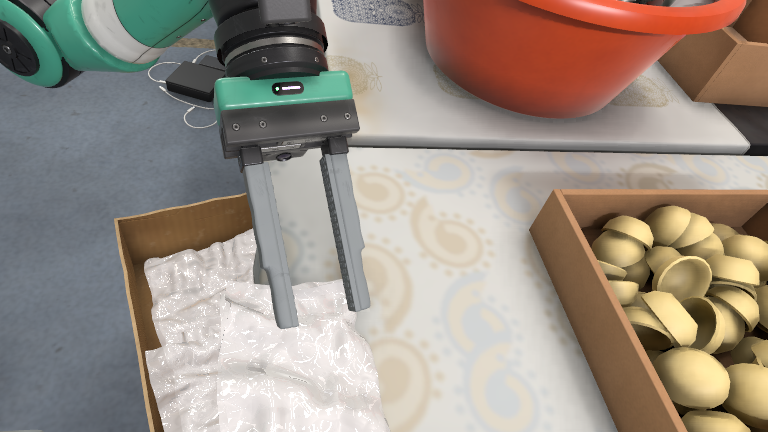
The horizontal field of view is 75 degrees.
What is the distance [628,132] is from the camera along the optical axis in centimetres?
54.5

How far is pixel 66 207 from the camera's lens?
1.241 m

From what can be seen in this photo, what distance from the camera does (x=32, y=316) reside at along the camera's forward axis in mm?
1047

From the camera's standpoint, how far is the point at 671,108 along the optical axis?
1.951ft

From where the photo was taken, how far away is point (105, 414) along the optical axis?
0.948 meters

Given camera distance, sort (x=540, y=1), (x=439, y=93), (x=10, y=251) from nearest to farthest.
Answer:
1. (x=540, y=1)
2. (x=439, y=93)
3. (x=10, y=251)

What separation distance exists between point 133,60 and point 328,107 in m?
0.204

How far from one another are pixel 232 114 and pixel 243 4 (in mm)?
65

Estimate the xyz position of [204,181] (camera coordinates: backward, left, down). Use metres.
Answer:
(-1.374, 0.496, -0.095)

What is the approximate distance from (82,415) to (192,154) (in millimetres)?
743

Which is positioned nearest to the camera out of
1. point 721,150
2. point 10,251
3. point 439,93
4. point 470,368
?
point 470,368

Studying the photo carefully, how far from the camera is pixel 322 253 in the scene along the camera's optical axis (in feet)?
1.208

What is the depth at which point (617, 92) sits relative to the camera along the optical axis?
0.524 meters

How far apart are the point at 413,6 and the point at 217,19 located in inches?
16.16

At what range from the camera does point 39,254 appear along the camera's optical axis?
114.4cm

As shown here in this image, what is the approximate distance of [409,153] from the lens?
0.459 m

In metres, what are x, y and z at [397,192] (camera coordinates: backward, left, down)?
(-0.423, -0.012, -0.020)

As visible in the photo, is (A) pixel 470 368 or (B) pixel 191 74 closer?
(A) pixel 470 368

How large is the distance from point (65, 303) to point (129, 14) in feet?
3.086

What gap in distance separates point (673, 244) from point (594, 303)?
0.115 meters

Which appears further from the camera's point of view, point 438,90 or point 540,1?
point 438,90

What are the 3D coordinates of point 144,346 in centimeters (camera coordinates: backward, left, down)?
(-62.5, 30.1, 16.4)

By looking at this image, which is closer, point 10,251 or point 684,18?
point 684,18
